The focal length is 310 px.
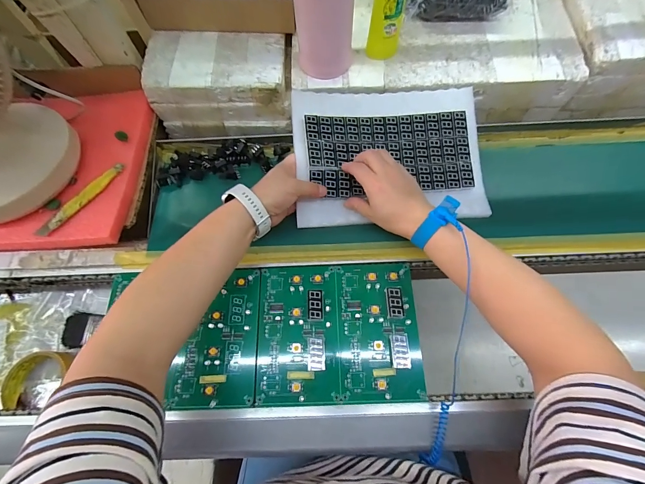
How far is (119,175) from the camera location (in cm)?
43.8

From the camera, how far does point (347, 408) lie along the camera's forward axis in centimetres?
36.3

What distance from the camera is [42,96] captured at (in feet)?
1.54

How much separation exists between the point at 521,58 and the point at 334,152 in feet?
1.09

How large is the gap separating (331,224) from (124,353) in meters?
0.28

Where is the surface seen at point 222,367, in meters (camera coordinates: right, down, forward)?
(-0.123, 0.154, 0.384)

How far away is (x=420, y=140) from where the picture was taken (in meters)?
0.45

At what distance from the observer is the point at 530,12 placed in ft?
1.67

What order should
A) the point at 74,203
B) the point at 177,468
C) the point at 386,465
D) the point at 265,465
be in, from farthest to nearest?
the point at 177,468 > the point at 265,465 > the point at 74,203 > the point at 386,465

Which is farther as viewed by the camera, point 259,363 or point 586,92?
point 586,92

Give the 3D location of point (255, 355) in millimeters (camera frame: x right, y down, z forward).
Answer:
(-83, 142, 389)

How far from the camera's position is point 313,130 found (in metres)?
0.43

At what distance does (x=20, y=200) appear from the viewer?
0.40 m

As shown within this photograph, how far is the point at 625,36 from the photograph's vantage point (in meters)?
0.47

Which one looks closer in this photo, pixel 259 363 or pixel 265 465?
pixel 259 363

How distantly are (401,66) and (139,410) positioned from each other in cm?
53.3

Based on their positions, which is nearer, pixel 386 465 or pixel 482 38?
pixel 386 465

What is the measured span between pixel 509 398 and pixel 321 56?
0.51 metres

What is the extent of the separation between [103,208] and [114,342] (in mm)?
235

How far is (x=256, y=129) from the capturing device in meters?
0.53

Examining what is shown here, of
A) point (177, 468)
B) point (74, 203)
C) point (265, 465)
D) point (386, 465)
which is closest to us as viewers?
point (386, 465)

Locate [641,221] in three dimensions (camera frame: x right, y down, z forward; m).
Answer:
(0.481, -0.031, 0.471)

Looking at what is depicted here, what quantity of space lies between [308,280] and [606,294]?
50.1 cm
